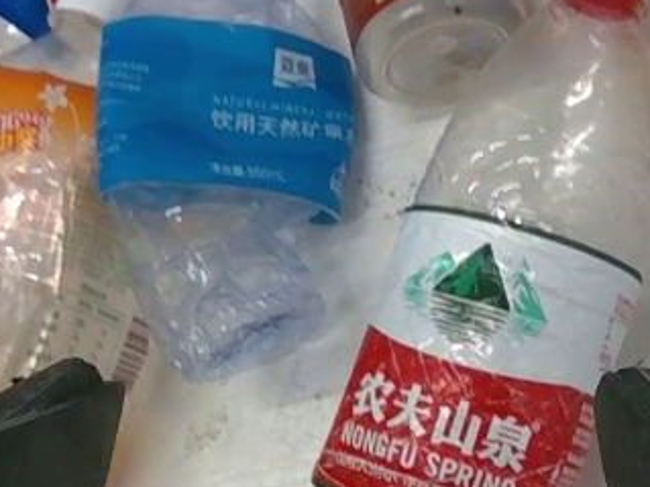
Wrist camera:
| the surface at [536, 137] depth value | 245 mm |
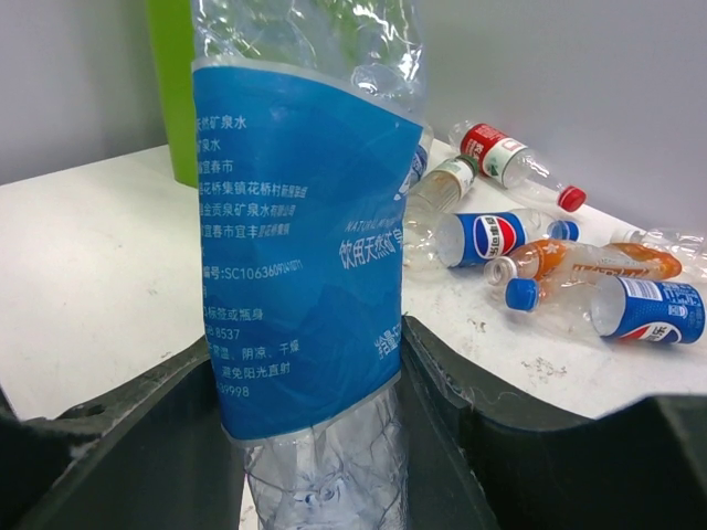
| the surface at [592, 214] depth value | 672 mm |
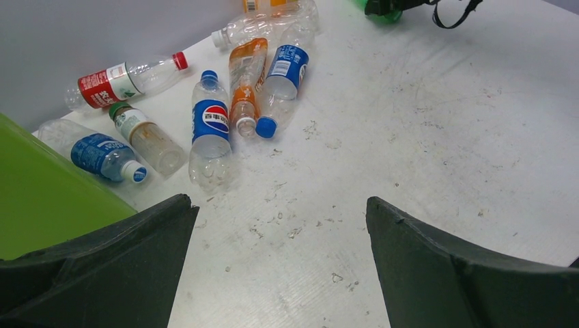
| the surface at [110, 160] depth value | 443 mm |
